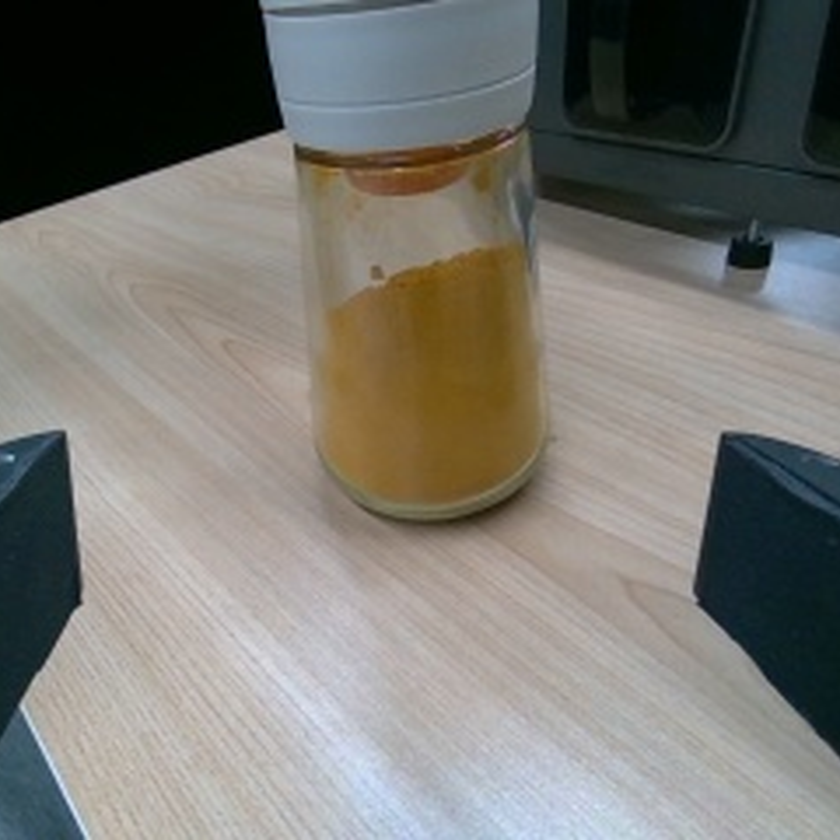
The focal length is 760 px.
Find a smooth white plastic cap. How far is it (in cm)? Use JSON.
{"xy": [400, 75], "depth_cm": 14.3}
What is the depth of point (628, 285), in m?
0.296
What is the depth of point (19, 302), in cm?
37.0
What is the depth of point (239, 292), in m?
0.343
